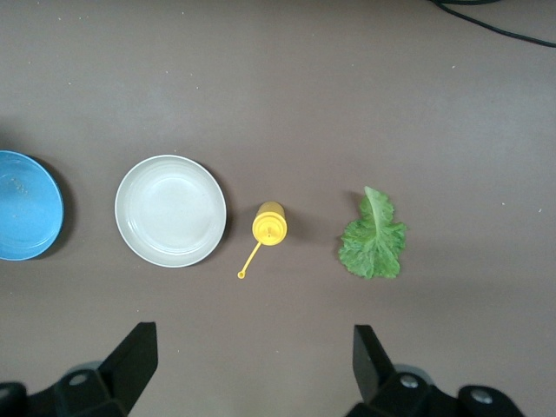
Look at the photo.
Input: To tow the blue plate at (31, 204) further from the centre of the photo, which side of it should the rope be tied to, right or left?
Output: left
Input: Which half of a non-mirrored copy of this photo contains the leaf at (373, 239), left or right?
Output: right
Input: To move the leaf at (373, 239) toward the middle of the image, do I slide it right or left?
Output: left
